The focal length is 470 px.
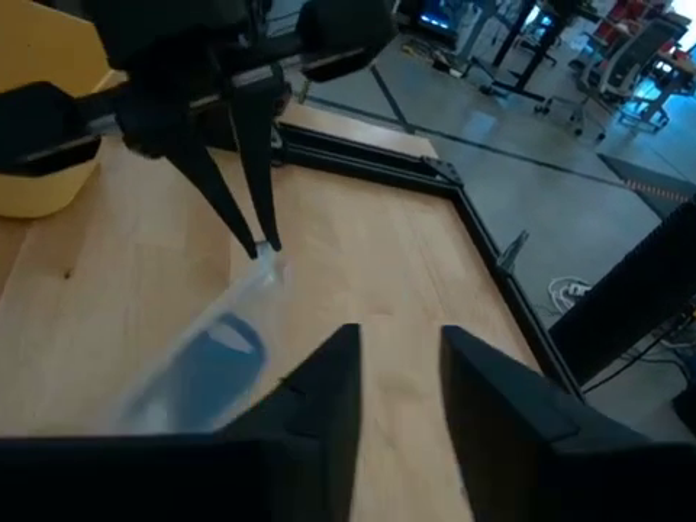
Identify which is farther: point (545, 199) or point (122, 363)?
point (545, 199)

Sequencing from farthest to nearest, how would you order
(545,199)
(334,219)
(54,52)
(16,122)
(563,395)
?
1. (545,199)
2. (334,219)
3. (54,52)
4. (16,122)
5. (563,395)

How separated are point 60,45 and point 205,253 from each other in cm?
23.9

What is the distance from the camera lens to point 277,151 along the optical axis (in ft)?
1.99

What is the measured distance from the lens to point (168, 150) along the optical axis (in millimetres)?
217

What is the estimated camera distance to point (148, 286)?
1.329ft

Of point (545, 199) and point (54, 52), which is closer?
point (54, 52)

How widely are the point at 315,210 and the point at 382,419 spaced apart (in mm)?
270

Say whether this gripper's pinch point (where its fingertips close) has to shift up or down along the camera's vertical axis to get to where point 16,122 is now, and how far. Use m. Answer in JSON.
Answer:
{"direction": "up", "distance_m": 0.075}

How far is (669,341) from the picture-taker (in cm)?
215.1

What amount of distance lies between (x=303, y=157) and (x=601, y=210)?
3.08 metres

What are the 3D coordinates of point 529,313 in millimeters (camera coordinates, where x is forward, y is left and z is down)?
(561, -219, 64)

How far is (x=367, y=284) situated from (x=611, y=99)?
4.78 m

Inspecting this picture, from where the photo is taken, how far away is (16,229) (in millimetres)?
396

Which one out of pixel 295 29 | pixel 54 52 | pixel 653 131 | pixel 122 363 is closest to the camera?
pixel 295 29

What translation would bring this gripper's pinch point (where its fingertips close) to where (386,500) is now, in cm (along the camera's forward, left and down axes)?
(23.8, -1.6, 15.9)

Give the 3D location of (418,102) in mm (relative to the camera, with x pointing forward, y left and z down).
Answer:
(3310, -497, -1117)

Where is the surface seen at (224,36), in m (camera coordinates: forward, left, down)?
(0.207, 0.054, -0.098)

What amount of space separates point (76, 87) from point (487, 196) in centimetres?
244.7

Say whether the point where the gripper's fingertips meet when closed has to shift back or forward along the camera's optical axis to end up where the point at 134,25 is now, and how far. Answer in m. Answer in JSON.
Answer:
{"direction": "forward", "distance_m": 0.082}

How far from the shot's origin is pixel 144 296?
0.40 m

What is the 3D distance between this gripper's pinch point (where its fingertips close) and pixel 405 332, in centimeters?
37.9

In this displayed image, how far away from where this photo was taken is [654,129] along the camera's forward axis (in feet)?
15.42

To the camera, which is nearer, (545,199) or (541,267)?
(541,267)

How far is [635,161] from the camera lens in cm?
399.5

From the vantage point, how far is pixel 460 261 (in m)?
0.61

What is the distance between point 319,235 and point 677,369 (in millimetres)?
2205
